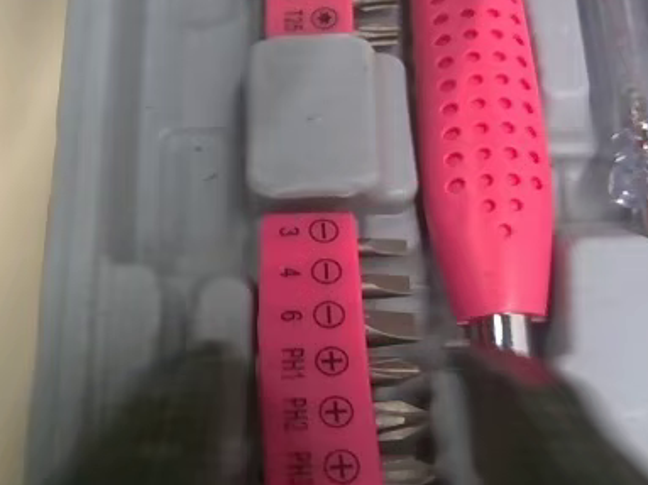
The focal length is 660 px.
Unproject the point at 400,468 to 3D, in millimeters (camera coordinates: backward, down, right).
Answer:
(-99, 34, 11)

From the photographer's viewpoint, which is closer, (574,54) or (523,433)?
(523,433)

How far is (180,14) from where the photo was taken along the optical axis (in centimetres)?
13.1

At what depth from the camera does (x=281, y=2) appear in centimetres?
12.2

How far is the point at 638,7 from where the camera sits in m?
0.125

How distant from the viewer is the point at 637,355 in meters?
0.103

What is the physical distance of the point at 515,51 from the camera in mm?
116

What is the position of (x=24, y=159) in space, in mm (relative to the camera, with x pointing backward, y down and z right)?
(-126, -16, -57)

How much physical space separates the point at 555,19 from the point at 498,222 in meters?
0.045

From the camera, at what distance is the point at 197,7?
0.432ft

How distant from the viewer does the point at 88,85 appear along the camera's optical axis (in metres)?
0.116

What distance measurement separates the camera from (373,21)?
4.93 inches

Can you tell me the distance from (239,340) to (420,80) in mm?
55

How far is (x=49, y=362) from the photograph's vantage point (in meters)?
0.100

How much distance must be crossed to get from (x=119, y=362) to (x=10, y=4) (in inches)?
3.28

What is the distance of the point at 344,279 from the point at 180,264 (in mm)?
28

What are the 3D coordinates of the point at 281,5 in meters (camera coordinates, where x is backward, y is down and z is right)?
(-0.122, -0.042, -0.008)

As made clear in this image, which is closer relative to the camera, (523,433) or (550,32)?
(523,433)

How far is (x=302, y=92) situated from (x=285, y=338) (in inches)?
1.63

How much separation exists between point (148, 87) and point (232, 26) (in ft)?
0.067

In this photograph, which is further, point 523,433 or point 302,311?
point 302,311
